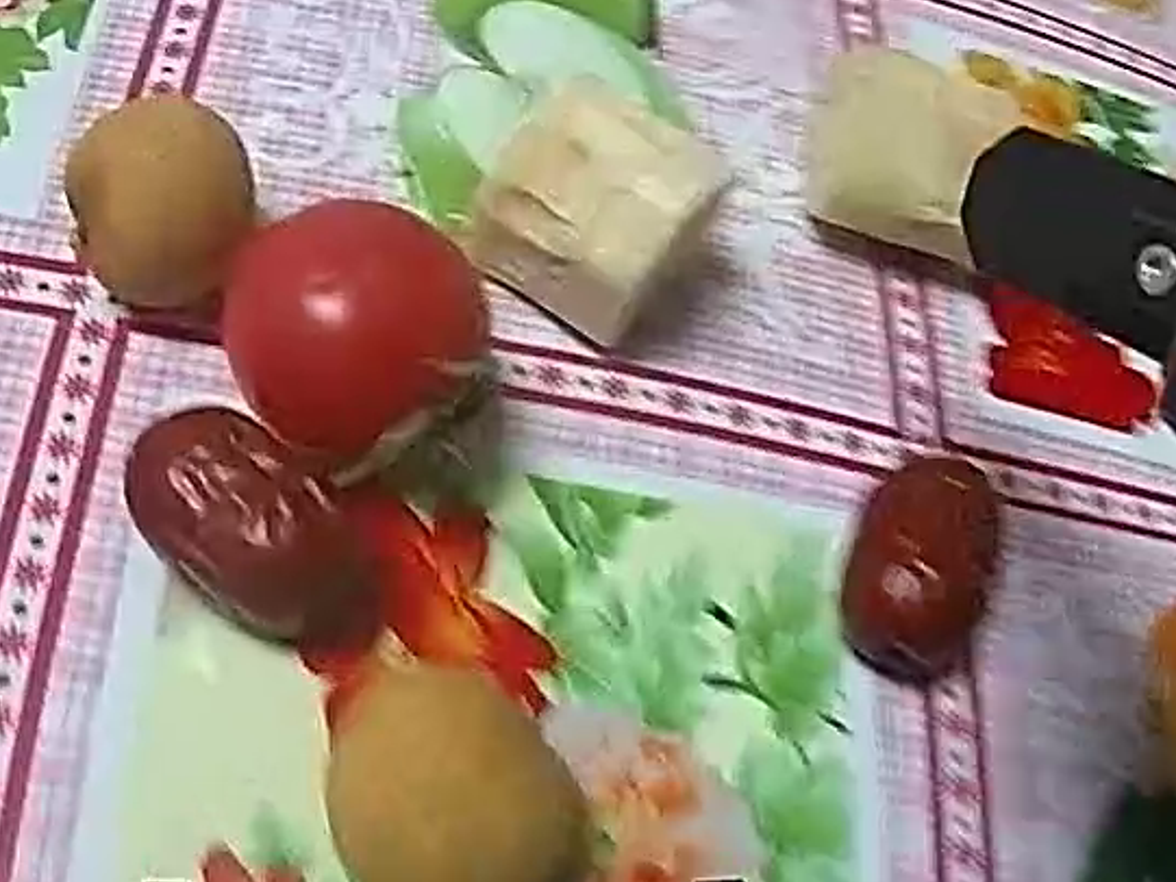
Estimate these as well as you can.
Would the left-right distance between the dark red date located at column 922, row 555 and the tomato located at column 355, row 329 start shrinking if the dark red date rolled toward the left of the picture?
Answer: Yes.
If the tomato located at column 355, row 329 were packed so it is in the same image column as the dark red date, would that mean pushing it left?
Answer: No.
